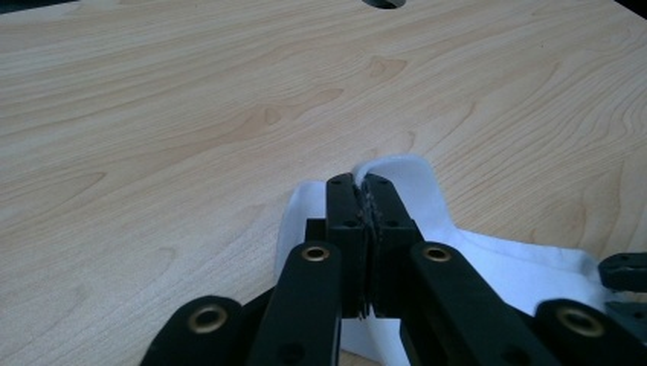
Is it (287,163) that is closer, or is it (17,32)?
(287,163)

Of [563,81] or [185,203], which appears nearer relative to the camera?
[185,203]

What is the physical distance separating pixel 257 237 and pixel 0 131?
167 millimetres

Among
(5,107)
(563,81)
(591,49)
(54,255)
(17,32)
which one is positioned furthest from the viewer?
(591,49)

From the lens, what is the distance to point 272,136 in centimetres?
21.6

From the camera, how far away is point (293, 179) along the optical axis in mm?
201

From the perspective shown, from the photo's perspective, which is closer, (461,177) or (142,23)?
(461,177)

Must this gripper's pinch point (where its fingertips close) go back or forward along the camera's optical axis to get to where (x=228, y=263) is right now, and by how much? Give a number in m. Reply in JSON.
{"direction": "forward", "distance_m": 0.057}

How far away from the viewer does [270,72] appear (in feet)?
0.811

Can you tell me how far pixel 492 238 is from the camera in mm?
192

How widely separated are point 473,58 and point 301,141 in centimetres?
17.8

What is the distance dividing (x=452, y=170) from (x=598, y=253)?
0.318 feet

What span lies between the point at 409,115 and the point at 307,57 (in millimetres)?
93

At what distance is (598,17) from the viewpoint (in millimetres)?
346

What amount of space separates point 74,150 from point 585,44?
1.415ft

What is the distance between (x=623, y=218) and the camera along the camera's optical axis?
212 mm

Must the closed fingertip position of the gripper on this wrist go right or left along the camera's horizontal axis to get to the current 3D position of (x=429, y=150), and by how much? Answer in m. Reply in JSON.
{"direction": "right", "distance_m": 0.062}

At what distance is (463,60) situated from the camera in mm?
281

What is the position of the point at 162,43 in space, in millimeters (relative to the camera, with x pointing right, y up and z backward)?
(-123, 107, -251)

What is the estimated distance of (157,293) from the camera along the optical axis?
159 mm

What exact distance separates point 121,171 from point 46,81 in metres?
0.095

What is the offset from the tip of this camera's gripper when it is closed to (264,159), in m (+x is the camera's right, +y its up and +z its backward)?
(-0.046, 0.022, -0.092)

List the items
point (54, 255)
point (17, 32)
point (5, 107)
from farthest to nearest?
point (17, 32) → point (5, 107) → point (54, 255)

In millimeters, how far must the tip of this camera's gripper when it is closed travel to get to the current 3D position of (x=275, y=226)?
81

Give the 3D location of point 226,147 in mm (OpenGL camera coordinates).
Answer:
(-61, 23, -208)

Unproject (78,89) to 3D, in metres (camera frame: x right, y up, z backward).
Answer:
(-0.163, 0.063, -0.218)

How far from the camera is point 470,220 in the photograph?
199 mm
